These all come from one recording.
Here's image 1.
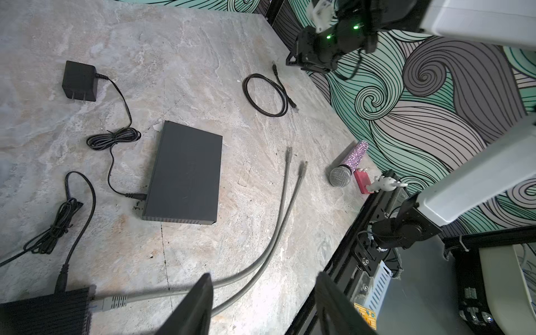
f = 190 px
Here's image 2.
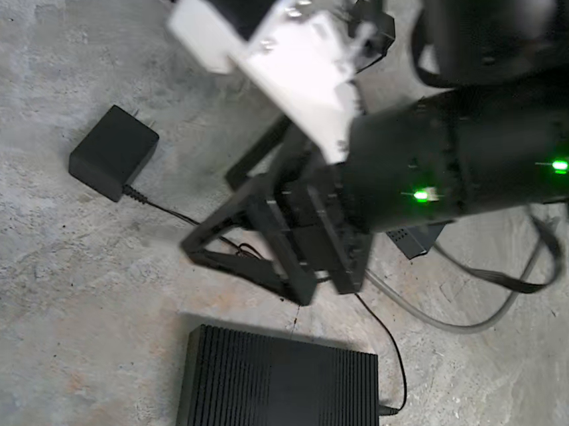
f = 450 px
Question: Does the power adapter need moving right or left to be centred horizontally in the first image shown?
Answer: right

